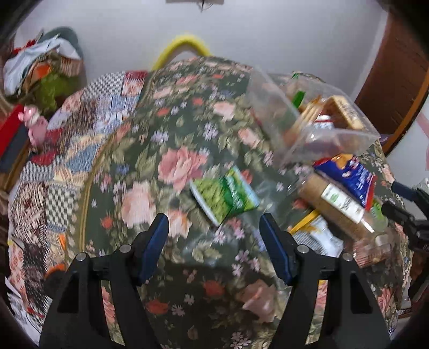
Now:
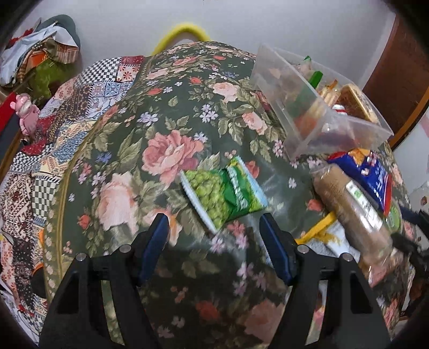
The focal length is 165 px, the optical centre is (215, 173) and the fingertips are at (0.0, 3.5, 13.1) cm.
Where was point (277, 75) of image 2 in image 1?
[266, 96]
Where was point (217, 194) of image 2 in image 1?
[218, 197]
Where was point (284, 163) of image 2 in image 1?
[273, 171]
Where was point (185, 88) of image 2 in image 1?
[190, 109]
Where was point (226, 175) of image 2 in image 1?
[225, 182]
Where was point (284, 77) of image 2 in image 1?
[272, 98]
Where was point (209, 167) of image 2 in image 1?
[211, 176]
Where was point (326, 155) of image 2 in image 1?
[312, 161]
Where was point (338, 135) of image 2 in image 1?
[323, 144]
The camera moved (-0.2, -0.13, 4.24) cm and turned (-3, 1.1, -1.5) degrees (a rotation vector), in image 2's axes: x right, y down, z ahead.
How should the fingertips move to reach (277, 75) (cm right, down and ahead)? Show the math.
In image 1: (266, 96)
Lens distortion: too large to triangulate
Depth ≈ 17.0 cm
Right of the camera ≈ 7.8 cm
Down from the camera ≈ -12.3 cm
Offset = (right, down, depth) - fingertips = (7.8, -12.3, 17.0) - (0.0, 3.5, 13.1) = (7.8, -15.8, 3.9) cm
Would closing now pinch that exact spot? no
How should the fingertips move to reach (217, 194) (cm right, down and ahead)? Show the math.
In image 1: (218, 197)
Lens distortion: small
With the camera's turn undone = (218, 197) rotated by (3, -1.1, 1.5) degrees = (214, 188)
Parallax in y = 188 - 194 = -6 px, too small to triangulate
Depth ≈ 13.2 cm
Right of the camera = (x - centre x) * depth / focal length = (217 - 215) * 13.2 / 165 = 0.2 cm
Down from the camera = (y - centre y) * depth / focal length = (194 - 173) * 13.2 / 165 = 1.7 cm
Offset = (right, down, depth) - fingertips = (0.2, 1.7, 13.2) - (0.0, 3.5, 13.1) = (0.2, -1.8, 0.1) cm
Would closing now pinch that exact spot? maybe
